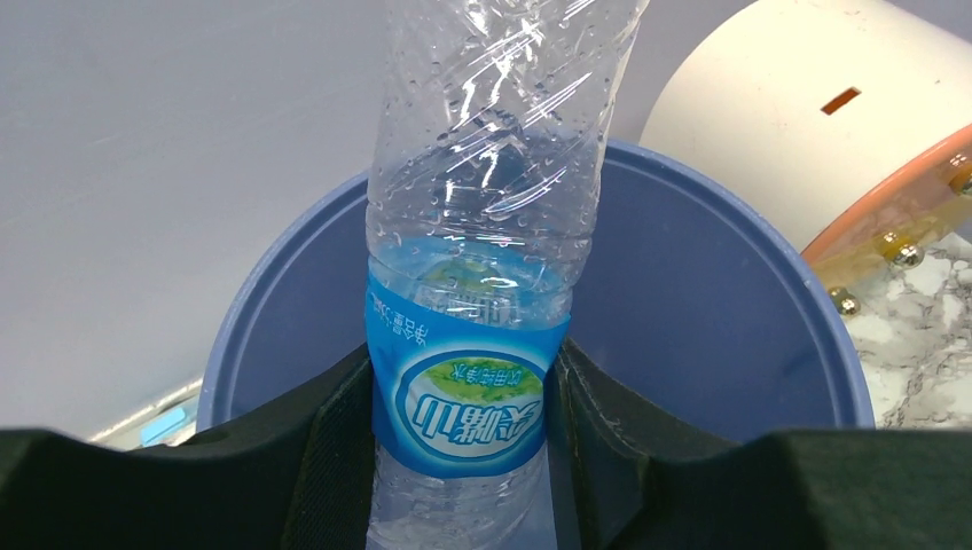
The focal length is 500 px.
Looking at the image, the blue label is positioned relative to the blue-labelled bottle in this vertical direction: down.
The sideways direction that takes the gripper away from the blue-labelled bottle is left.
